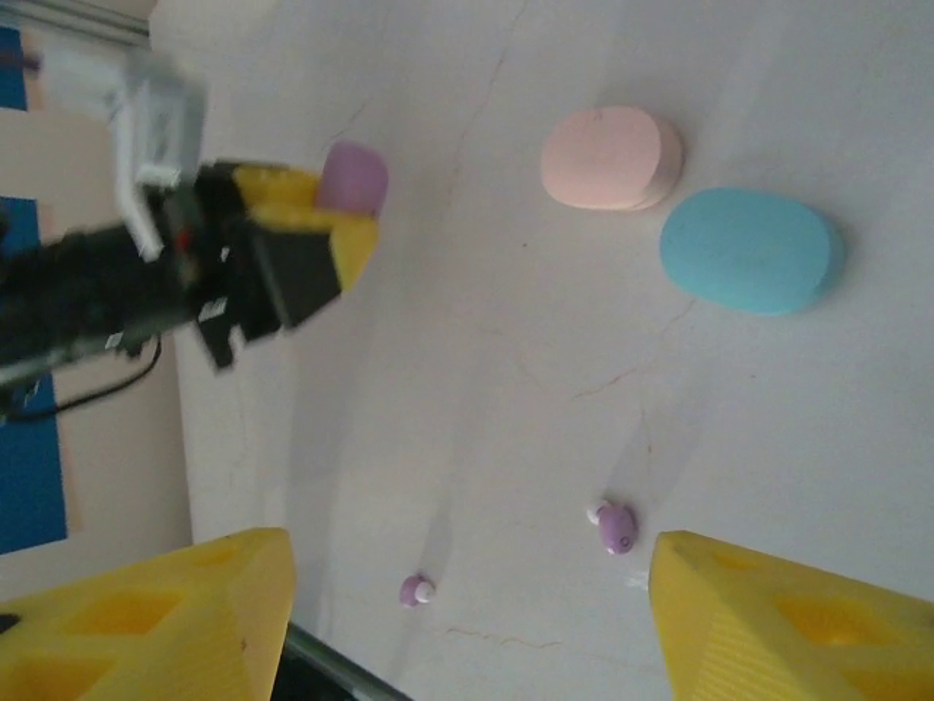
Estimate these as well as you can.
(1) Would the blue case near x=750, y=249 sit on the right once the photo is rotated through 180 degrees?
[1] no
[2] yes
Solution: [1] no
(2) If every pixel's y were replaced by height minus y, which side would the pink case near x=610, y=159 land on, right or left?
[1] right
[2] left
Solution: [1] right
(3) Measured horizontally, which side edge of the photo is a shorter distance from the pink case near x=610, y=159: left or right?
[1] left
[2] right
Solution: [2] right
